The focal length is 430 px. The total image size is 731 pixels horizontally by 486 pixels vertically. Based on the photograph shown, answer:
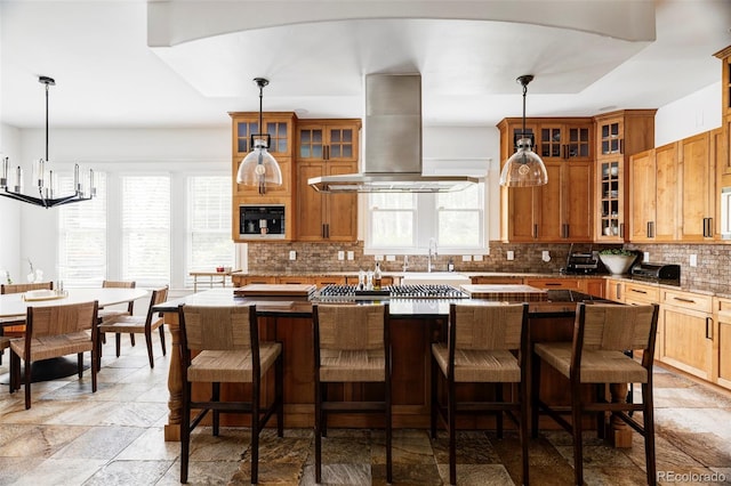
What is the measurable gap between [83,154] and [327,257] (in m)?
3.80

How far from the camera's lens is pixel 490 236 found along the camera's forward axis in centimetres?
605

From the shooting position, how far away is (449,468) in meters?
2.45

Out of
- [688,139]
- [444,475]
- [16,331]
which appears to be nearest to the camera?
[444,475]

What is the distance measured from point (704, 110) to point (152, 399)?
19.9ft

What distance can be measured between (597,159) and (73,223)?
7313mm

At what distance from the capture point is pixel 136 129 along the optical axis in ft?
20.2

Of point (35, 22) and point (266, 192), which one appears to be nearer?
point (35, 22)

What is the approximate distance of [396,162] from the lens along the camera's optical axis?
3.26 meters

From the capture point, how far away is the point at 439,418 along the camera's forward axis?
2.98m

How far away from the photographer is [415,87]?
3.23 m

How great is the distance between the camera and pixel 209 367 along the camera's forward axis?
244cm

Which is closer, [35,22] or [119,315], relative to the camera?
[35,22]

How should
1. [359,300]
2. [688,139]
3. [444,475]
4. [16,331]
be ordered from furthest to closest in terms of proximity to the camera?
[16,331] → [688,139] → [359,300] → [444,475]

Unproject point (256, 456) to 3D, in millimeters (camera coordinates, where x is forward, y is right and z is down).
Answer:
(2357, -596, 1170)

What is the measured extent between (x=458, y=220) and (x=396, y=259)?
3.42 feet

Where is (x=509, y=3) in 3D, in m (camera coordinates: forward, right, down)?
(2.46, 0.82, -1.37)

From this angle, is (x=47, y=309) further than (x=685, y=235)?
No

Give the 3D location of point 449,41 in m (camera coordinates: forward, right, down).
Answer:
(2.70, 0.53, -1.26)

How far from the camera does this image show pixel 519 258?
6047mm

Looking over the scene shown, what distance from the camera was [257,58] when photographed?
2904 millimetres

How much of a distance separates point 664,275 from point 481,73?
3.41m

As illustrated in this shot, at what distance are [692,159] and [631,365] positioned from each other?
297cm
